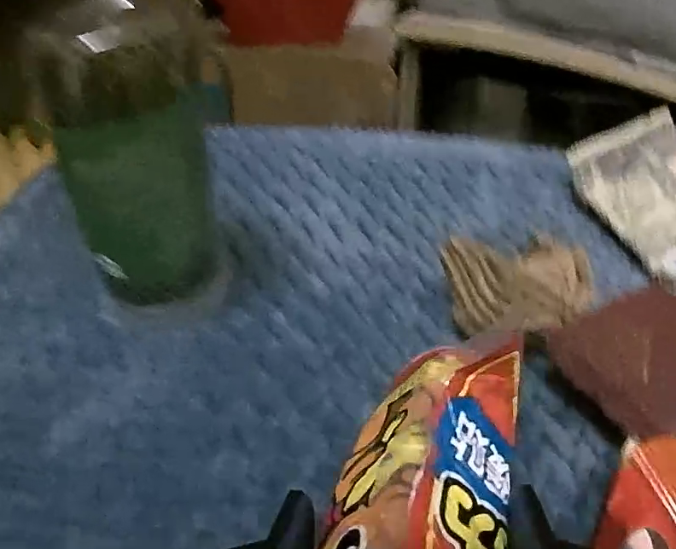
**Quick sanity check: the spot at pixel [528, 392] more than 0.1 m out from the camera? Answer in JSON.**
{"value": true}

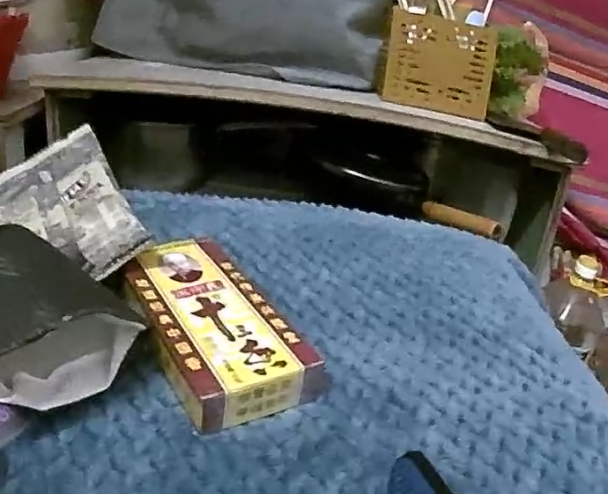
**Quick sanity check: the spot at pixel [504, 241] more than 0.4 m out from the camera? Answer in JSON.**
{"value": true}

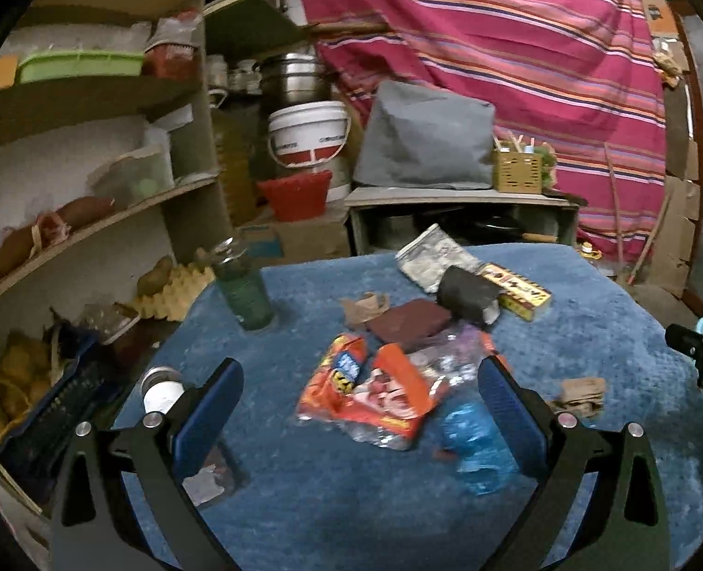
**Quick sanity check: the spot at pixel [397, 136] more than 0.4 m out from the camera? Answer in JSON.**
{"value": true}

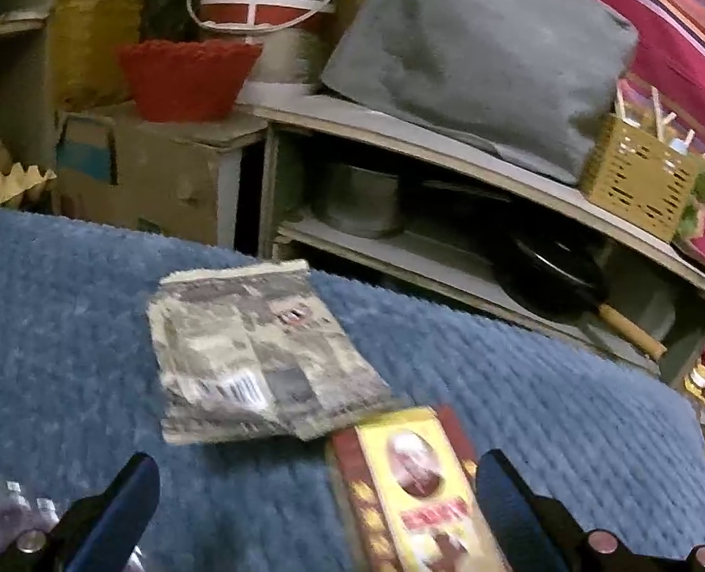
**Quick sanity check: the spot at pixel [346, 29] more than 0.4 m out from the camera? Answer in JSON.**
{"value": true}

